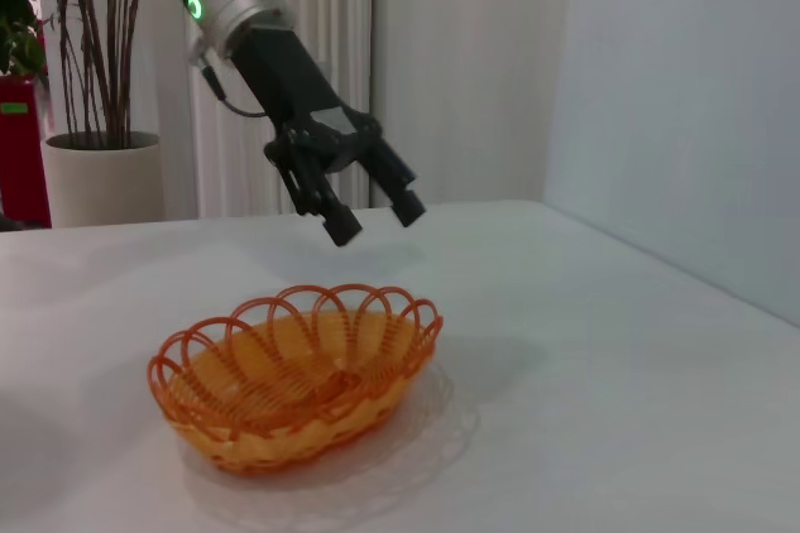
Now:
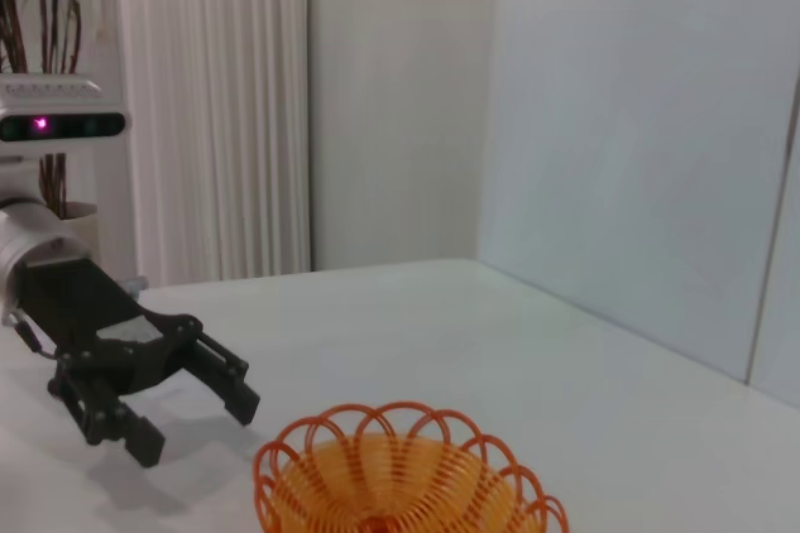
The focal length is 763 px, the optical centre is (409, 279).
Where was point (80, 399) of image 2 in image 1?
moved
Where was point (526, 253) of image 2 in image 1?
[597, 197]
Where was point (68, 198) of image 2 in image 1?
[132, 128]
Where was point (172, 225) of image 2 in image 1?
[232, 158]
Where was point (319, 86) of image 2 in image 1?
[383, 17]
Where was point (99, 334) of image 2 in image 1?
moved
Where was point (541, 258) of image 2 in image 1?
[614, 202]
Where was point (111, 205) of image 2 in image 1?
[173, 135]
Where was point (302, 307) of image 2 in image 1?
[362, 244]
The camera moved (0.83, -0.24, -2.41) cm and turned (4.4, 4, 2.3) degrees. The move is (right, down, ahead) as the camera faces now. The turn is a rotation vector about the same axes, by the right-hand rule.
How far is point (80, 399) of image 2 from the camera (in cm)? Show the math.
Same point in image 1: it moved, so can't triangulate
Depth by eye: about 38.4 cm
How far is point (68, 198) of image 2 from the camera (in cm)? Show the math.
Same point in image 1: (132, 128)
Lens distortion: small
Corrected for the turn = (132, 128) rotated by (-4.4, -4, -2.3) degrees = (69, 197)
Shift in x = 69 - 68 = 1 px, too small to triangulate
Depth by eye: about 227.6 cm
